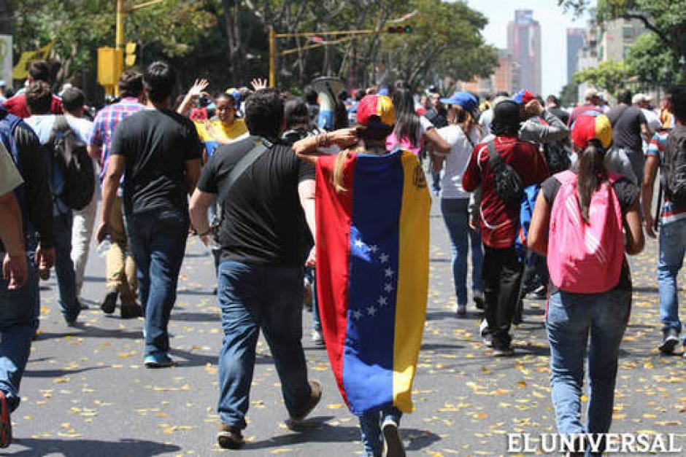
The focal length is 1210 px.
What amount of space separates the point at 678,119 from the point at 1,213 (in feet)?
15.5

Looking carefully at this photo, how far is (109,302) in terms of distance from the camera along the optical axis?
10094 millimetres

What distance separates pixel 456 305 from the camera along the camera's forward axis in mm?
10539

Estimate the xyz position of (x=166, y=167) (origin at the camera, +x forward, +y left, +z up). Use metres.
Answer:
(8.16, 1.19, 0.41)

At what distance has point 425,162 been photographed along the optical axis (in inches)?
1553

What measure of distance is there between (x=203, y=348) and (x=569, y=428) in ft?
13.6

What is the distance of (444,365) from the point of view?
835cm

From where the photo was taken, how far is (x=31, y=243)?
942 cm

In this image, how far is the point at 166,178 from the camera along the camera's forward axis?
8.18m

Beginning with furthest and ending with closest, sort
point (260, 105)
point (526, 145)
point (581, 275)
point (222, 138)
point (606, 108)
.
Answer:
point (606, 108)
point (222, 138)
point (526, 145)
point (260, 105)
point (581, 275)

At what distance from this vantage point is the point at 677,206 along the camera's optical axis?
833 cm

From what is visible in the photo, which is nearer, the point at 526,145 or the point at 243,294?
the point at 243,294

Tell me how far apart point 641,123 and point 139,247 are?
332 inches

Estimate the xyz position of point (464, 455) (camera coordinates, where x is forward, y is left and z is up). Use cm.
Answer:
(596, -60, -112)

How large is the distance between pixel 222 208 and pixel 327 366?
88.9 inches

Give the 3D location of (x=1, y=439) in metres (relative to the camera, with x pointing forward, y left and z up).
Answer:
(5.51, 1.56, -0.97)

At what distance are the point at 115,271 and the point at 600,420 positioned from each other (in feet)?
17.8

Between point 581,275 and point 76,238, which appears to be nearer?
point 581,275

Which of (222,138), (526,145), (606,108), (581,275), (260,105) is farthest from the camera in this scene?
(606,108)

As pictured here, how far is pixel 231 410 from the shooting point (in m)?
6.07

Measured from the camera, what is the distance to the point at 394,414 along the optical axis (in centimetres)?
544

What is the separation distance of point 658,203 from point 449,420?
10.1 feet

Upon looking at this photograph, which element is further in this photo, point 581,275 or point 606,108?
point 606,108
